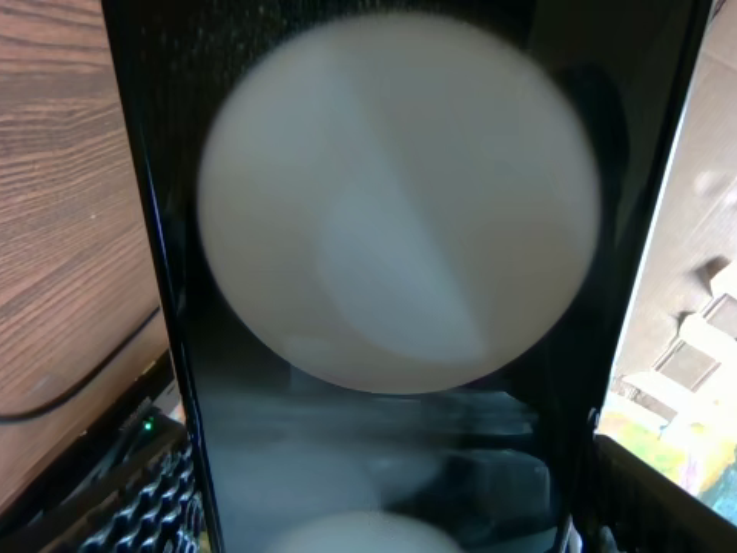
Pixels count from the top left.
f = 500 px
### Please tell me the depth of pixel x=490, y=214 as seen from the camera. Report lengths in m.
I'd estimate 0.066 metres.

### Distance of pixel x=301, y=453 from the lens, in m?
That's 0.086 metres.

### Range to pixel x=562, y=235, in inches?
Roughly 2.6 inches.

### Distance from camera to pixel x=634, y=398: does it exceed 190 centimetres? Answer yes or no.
No

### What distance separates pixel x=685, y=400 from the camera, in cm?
About 96.7 centimetres from the camera.

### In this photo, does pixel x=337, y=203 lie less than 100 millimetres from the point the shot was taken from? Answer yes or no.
Yes

